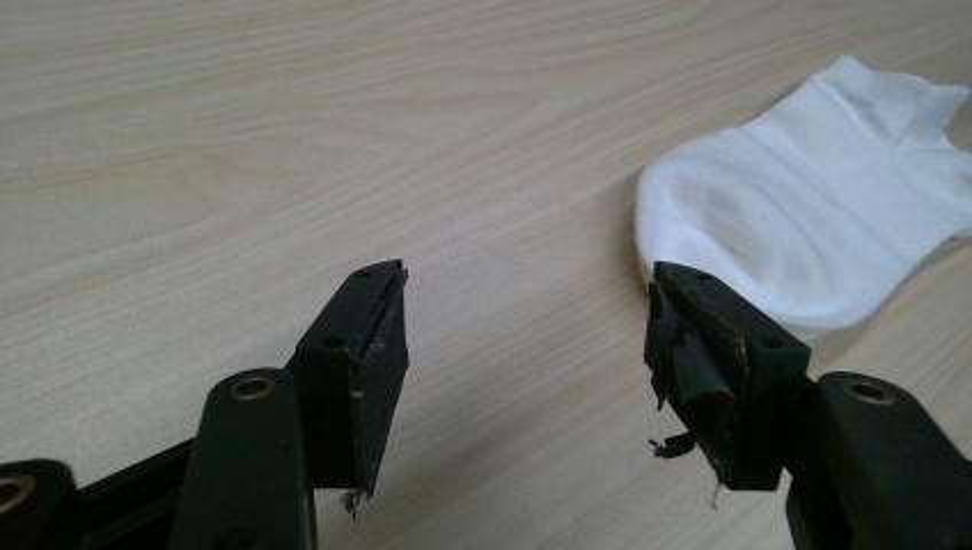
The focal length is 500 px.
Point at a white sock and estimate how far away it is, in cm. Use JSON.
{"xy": [805, 202], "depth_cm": 18.5}
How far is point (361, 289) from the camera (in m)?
0.087
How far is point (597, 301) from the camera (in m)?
0.158
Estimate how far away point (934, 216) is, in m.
0.199
